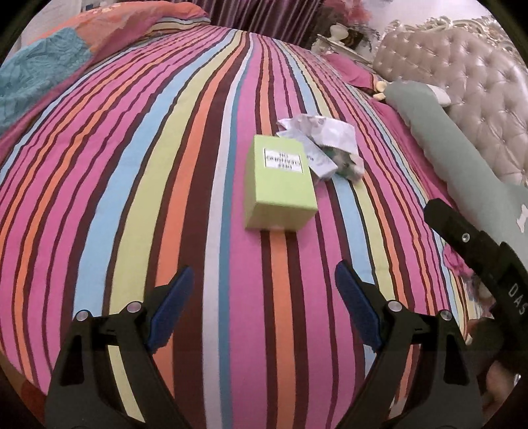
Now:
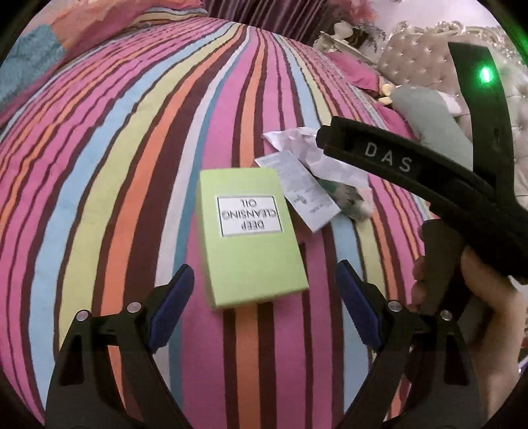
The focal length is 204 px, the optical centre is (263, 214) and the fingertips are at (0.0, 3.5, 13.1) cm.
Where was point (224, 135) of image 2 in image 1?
[249, 120]
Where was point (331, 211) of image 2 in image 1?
[331, 166]
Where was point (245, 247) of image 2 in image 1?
[281, 175]
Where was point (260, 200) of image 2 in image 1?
[290, 155]
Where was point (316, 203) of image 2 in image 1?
[320, 161]
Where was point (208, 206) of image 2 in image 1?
[258, 152]
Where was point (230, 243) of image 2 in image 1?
[271, 171]
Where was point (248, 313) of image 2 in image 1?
[278, 237]
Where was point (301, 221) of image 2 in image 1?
[311, 172]
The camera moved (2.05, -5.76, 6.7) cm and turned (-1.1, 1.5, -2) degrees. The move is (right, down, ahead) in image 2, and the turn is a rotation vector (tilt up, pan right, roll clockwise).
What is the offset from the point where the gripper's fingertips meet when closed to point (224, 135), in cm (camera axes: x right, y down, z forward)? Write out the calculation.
Same point in image 1: (249, 120)
Lens distortion: small
Without the rotation = (249, 120) rotated by (1.1, -1.5, 2) degrees = (247, 114)
Disparity in x = 247 - 224 = 23 px
Pixels from centre = 247 - 263 = -16 px
Depth = (focal length · move right - pixels from centre · move ahead) / disparity = (204 · 2.05 - (-16) · 6.7) / 23 = (418.2 - (-107.2)) / 23 = 525.4 / 23 = 22.8 cm
Right of the camera ≈ -4.6 cm
Down from the camera ≈ -9.5 cm
Offset = (right, down, depth) - fingertips = (-4.6, -9.5, 22.8) - (0.0, 3.5, 13.1) = (-4.6, -13.0, 9.7) cm
Between the fingers? no
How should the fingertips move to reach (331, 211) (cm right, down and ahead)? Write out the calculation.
Same point in image 1: (331, 166)
Lens distortion: too large to triangulate
Depth by eye ≈ 17.3 cm
Right of the camera ≈ 6.0 cm
Down from the camera ≈ -0.3 cm
Offset = (right, down, depth) - fingertips = (6.0, -0.3, 17.3) - (0.0, 3.5, 13.1) = (6.0, -3.8, 4.2) cm
Between the fingers? no
